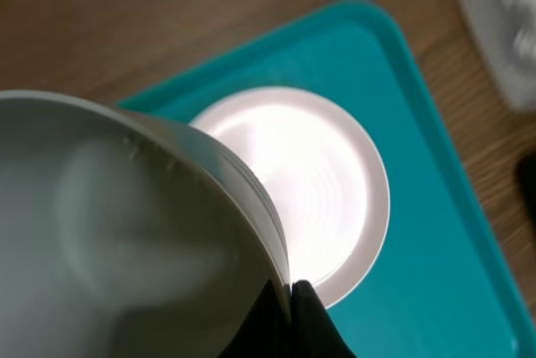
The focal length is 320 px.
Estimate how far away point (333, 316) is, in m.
0.290
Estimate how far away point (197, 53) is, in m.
0.268
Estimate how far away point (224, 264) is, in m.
0.136
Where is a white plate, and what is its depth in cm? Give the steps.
Pixel: (302, 143)
Endpoints: (254, 89), (369, 269)
Size in the image = sqrt((369 - 254)**2 + (269 - 89)**2) = 214 px
Physical size ~ 18.0 cm
Distance from the camera = focal length * physical size / size in the image = 320 * 18.0 / 214 = 26.9 cm
